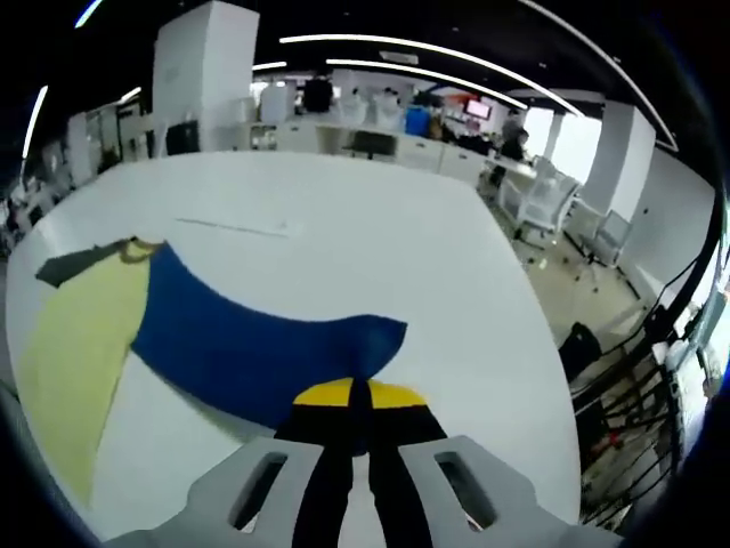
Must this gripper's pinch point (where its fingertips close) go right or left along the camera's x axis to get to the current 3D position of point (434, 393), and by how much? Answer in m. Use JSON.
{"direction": "right", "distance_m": 0.062}

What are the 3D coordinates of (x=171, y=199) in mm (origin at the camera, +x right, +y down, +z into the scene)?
(-524, -210, 494)

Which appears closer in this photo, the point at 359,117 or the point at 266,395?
the point at 266,395

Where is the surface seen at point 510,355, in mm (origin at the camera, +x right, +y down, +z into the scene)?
(190, 103, 253)

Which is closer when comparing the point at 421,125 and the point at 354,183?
the point at 354,183

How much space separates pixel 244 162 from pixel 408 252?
0.719 m

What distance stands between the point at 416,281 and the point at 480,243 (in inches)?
8.75

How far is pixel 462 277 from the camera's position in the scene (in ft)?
1.193

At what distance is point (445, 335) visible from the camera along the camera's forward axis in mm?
273

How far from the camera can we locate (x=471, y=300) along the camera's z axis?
1.066 ft

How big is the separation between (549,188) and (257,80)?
568.9 centimetres

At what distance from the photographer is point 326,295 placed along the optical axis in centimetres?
30.4

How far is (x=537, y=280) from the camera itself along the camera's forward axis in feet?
5.931

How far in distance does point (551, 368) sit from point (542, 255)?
2680 mm

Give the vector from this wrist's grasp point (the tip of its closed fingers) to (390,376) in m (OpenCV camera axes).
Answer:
(0.018, 0.046, 0.099)

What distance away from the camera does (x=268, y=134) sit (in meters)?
2.974

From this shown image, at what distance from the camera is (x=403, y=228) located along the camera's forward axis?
0.461 meters

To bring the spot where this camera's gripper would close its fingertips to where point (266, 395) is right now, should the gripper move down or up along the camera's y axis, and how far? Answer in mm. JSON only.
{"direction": "down", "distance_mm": 46}

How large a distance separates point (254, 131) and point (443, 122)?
2.422 meters

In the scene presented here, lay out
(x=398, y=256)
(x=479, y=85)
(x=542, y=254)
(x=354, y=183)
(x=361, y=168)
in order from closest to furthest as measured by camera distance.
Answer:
(x=398, y=256) < (x=354, y=183) < (x=361, y=168) < (x=542, y=254) < (x=479, y=85)

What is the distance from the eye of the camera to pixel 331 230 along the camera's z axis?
0.428m

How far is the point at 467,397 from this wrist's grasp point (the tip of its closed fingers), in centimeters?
14.7

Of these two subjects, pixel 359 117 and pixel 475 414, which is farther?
pixel 359 117

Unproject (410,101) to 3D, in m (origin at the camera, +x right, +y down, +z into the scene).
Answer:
(1.222, -4.338, 4.819)

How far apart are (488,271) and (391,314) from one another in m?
0.222

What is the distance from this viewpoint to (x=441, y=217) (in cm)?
53.4

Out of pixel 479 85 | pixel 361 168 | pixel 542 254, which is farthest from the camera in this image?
pixel 479 85
